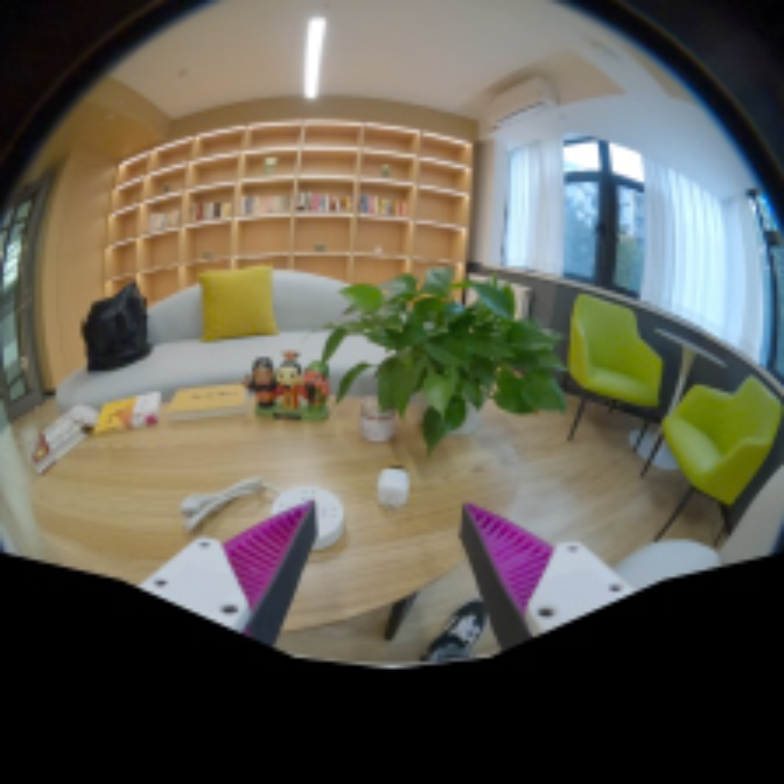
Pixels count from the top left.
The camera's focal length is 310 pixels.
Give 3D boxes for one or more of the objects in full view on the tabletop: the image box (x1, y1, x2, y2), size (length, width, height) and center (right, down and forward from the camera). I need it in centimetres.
white cube: [378, 469, 410, 508]; [4.4, 3.0, 5.6]; [0.1, 14.8, 43.5] cm

